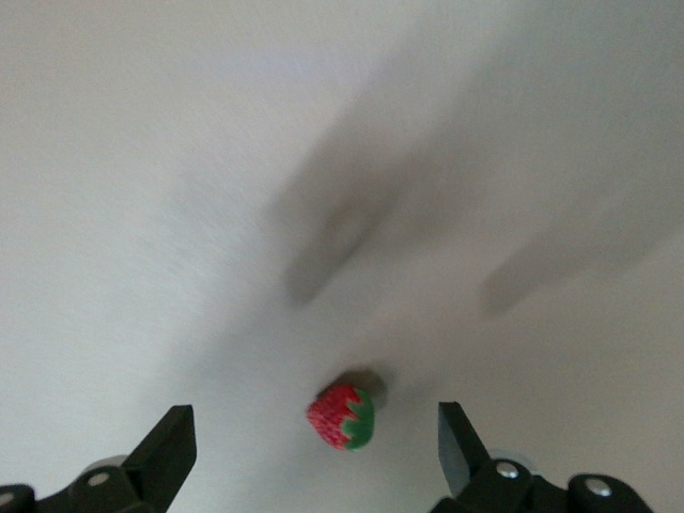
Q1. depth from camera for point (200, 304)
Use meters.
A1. 0.202

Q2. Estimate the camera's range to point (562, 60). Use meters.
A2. 0.146

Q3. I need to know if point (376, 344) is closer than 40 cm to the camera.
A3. yes

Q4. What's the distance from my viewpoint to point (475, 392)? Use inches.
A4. 8.2

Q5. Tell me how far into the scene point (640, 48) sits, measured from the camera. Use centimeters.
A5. 14.3

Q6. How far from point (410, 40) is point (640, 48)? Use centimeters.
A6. 8.0

